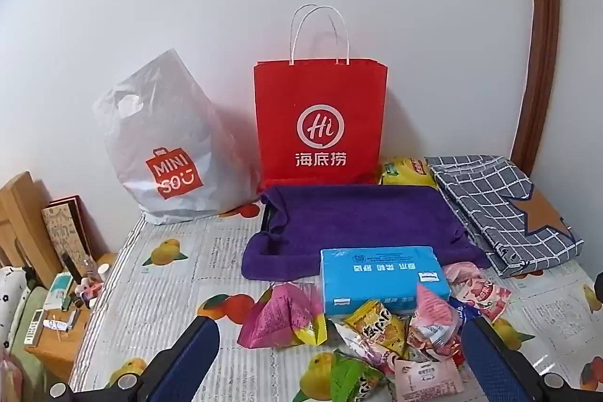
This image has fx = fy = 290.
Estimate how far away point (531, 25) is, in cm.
49.6
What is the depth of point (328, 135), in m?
0.508
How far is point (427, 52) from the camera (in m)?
0.541
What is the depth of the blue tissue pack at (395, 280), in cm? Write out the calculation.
Physical span ≈ 15.2 cm
Edge pixels: (322, 283), (445, 278)
Span in pixels = √((445 − 322)² + (283 − 278)²) = 123 px
Depth = focal length × physical span / span in pixels = 290 × 15.2 / 123 = 35.8 cm
